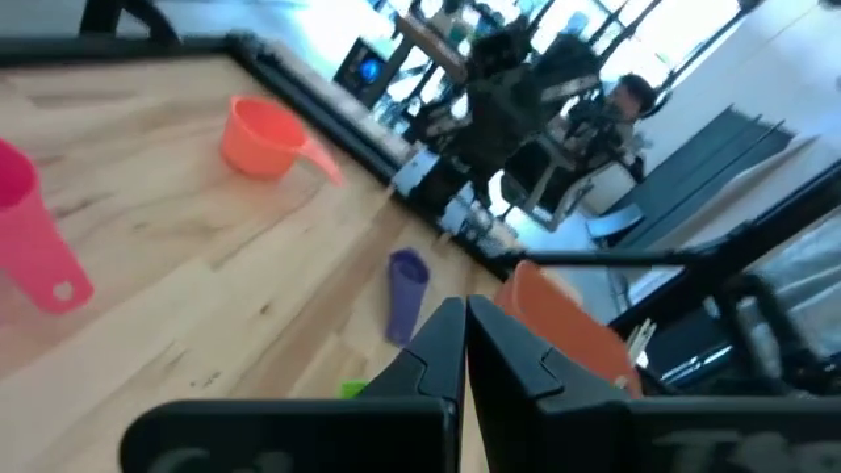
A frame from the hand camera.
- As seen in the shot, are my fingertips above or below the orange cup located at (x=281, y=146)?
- Below
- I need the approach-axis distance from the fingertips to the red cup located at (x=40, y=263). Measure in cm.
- 13.6 cm
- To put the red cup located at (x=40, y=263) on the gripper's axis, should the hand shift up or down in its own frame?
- Down
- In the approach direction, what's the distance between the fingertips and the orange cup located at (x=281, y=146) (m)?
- 0.402 m
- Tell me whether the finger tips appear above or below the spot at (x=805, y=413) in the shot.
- Above
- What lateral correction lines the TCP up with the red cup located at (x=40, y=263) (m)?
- Left: 0.242 m
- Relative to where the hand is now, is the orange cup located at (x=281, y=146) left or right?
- Left
